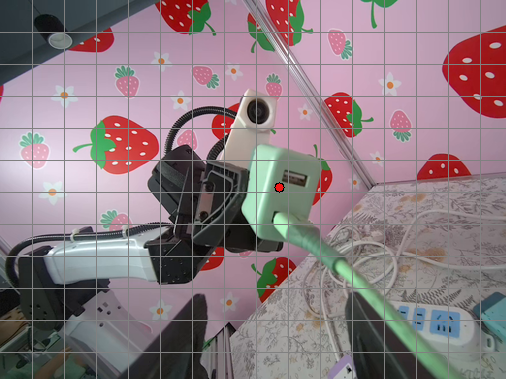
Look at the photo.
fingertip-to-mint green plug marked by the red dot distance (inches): 2.0
